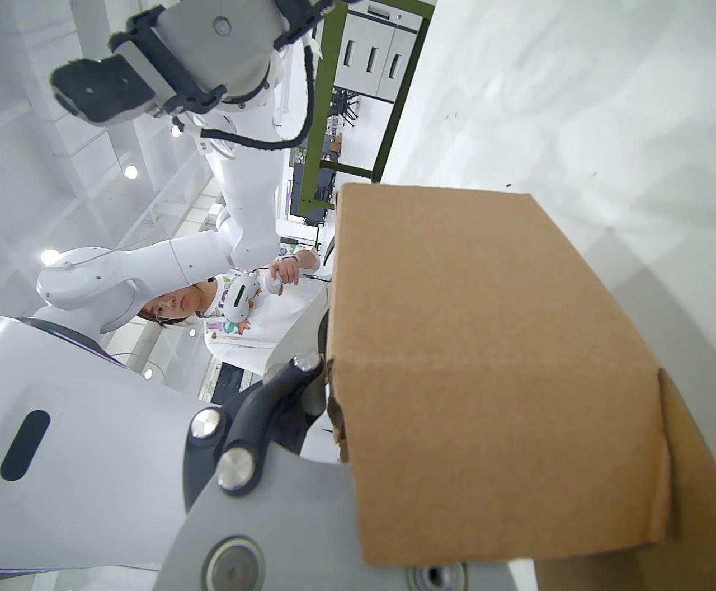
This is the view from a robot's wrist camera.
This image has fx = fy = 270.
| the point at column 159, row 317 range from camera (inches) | 32 |
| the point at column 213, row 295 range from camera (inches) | 34 |
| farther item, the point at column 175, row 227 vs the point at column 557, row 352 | point at column 175, row 227 |
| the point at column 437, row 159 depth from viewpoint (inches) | 12 |
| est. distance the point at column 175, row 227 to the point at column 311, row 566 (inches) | 235 |
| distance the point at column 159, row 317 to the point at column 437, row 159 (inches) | 36 |
